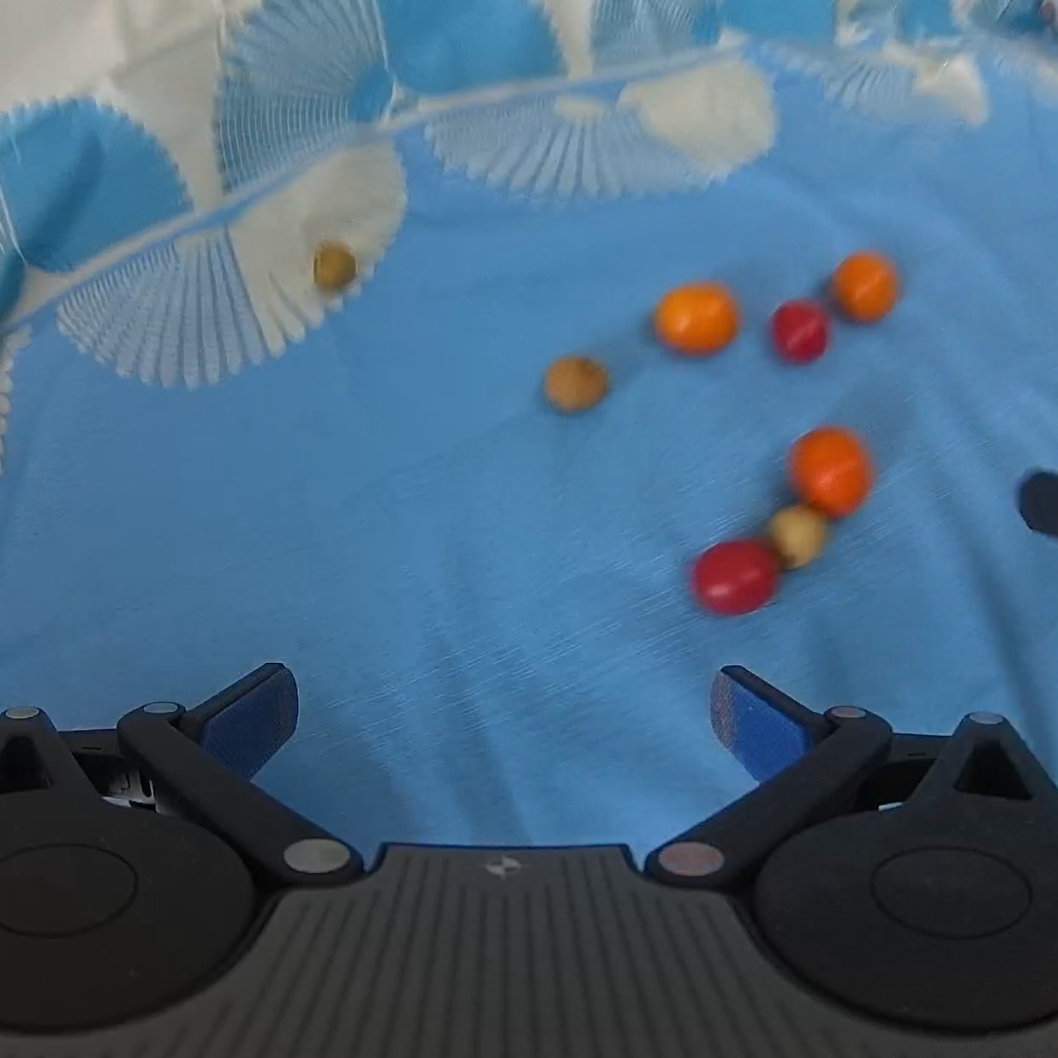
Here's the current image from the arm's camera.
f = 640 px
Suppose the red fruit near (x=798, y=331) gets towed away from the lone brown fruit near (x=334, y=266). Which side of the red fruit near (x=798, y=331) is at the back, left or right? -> left
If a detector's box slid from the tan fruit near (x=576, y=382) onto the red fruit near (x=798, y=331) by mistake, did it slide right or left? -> right
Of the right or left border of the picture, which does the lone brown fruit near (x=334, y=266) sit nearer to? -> left
